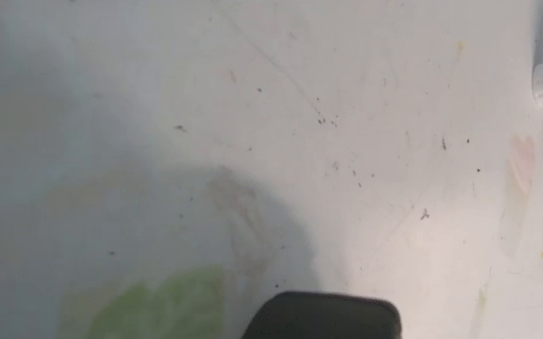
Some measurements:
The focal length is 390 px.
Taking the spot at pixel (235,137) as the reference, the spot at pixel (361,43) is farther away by three centimetres.
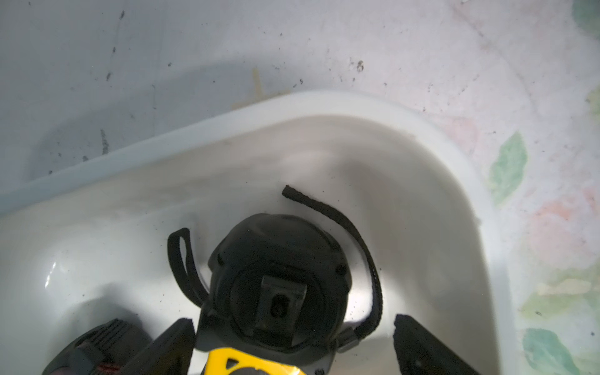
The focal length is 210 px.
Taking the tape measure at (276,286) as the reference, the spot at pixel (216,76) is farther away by three centimetres.
